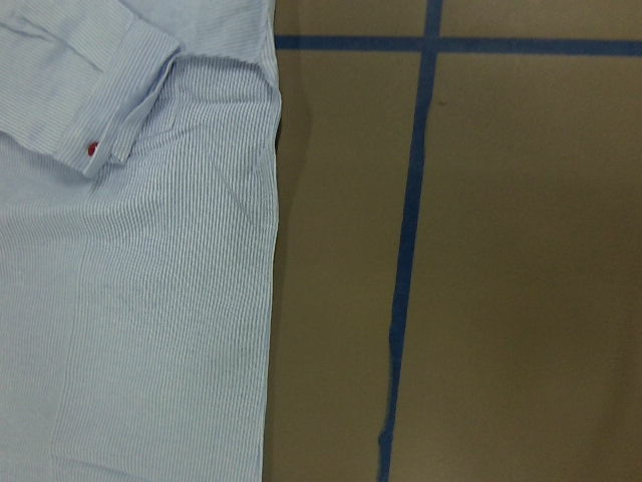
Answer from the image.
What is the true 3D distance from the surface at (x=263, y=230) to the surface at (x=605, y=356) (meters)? Approximately 0.222 meters
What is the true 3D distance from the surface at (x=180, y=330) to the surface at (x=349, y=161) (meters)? Approximately 0.166 meters
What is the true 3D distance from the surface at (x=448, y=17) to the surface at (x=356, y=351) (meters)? Approximately 0.222 meters
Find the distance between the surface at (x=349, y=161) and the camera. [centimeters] Approximately 30.5 centimeters
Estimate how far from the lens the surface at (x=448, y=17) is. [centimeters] Approximately 29.4 centimeters
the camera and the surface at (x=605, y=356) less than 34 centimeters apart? Yep
